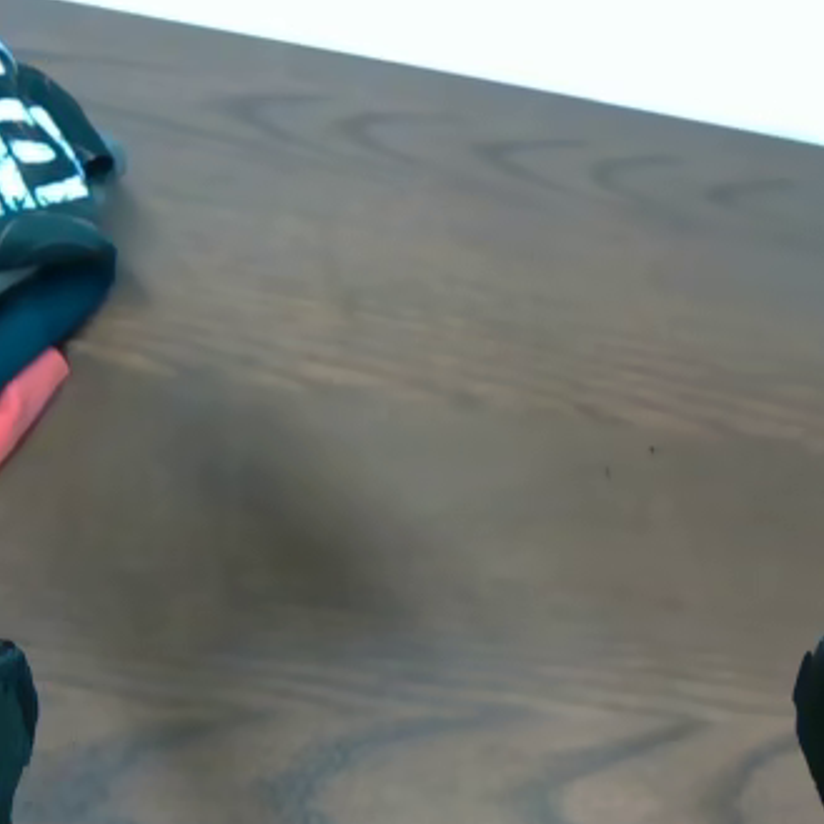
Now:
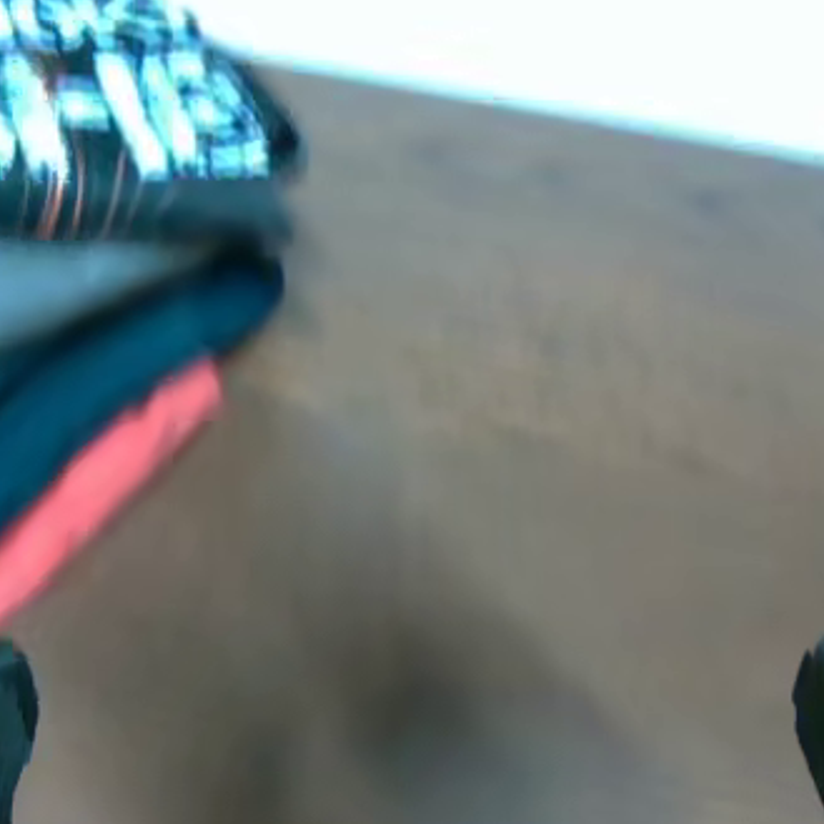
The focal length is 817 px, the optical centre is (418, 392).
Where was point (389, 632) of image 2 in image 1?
[218, 555]
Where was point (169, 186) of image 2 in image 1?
[2, 220]
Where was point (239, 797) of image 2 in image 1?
[109, 687]
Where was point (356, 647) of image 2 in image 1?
[193, 569]
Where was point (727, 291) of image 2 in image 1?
[503, 244]
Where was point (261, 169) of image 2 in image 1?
[82, 190]
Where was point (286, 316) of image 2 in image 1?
[121, 292]
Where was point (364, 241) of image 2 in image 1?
[188, 213]
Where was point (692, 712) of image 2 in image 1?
[445, 593]
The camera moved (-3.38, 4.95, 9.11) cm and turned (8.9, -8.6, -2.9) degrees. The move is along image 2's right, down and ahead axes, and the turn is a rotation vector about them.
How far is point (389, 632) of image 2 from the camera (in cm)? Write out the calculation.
In image 1: (218, 555)
Lens distortion: small
Without the rotation = (218, 555) rotated by (-8.9, 8.6, 2.9) degrees = (327, 679)
Parallax in x = 327 - 389 = -62 px
Pixels from centre = 327 - 418 = -91 px
Depth = (focal length · move right - pixels from centre · move ahead) / parallax = (817 · (-3.38) - (-91) · 9.11) / (-62) = (-2761.46 - (-829.01)) / (-62) = -1932.45 / (-62) = 31.2 cm
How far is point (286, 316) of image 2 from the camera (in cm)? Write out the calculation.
In image 1: (121, 292)
Lens distortion: small
Without the rotation = (121, 292) rotated by (-8.9, 8.6, 2.9) degrees = (257, 410)
Parallax in y = 410 - 316 = 94 px
Pixels from centre = 410 - 392 = 18 px
Depth = (focal length · move down - pixels from centre · move ahead) / parallax = (817 · 4.95 - 18 · 9.11) / 94 = (4044.15 - 163.98) / 94 = 3880.17 / 94 = 41.3 cm
